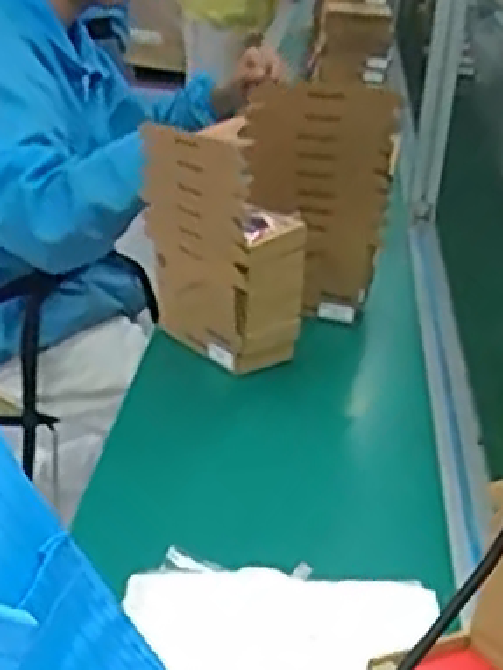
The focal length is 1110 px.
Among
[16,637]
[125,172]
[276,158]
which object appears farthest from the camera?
[125,172]

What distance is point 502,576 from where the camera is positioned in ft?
2.15

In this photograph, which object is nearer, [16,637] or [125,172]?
[16,637]

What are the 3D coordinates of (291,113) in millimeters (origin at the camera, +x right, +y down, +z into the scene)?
(43, -234, 1185)

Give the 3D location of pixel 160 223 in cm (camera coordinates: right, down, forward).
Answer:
(-9.2, -11.2, 113.1)

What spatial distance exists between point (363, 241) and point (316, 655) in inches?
21.68

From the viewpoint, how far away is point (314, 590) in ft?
2.54

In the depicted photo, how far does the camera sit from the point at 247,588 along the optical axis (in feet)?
2.59

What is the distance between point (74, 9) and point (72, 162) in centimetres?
39.0

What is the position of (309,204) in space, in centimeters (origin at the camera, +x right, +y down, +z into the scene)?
(6.3, -14.1, 120.4)

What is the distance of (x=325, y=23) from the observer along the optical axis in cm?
232.3

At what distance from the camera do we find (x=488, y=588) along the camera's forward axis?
0.67 m

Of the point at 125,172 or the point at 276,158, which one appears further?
the point at 125,172

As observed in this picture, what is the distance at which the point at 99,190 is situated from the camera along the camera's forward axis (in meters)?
1.40

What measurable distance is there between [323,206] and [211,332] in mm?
188

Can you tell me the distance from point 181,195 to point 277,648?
48.2 centimetres

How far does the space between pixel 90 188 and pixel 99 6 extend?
0.40m

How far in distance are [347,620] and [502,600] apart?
137 millimetres

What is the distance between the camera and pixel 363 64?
7.345 ft

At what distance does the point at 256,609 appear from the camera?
78.5cm

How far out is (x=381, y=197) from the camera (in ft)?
3.86

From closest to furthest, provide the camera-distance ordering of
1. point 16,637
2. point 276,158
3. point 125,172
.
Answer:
1. point 16,637
2. point 276,158
3. point 125,172
